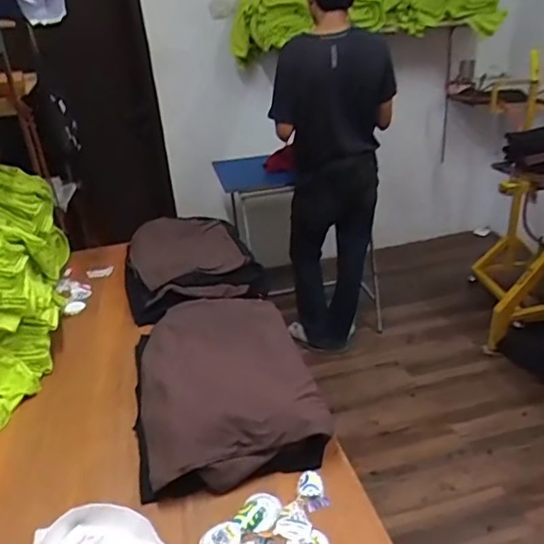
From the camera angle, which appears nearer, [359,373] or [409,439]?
[409,439]

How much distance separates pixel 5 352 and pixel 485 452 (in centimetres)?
171.9

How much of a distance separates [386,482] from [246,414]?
3.795ft

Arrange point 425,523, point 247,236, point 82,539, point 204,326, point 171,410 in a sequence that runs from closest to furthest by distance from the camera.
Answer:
point 82,539
point 171,410
point 204,326
point 425,523
point 247,236

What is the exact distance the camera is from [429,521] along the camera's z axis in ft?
5.78

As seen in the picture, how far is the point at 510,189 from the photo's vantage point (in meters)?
2.31

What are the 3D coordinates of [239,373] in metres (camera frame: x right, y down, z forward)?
(-0.064, 0.199, 1.055)

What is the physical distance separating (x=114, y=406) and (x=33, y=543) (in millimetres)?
383

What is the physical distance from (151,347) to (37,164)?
3.108ft

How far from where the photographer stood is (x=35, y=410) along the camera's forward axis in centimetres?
112.8

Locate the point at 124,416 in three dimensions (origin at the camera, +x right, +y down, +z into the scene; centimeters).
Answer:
(-30.5, 29.8, 110.5)

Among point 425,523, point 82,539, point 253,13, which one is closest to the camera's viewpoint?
point 82,539

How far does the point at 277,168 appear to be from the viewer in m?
2.33

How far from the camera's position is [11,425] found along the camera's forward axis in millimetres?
1081

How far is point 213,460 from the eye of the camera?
0.90 meters

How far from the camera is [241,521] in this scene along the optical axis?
857mm

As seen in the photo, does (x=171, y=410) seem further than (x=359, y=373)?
No

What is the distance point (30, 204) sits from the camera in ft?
4.97

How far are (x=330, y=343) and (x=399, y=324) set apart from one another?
1.414 ft

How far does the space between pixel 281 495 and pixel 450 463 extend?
128.9 cm

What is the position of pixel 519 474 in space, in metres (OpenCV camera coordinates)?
(0.896, 0.731, 1.936)

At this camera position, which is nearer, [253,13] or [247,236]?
[253,13]

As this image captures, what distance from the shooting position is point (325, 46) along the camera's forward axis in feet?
6.25
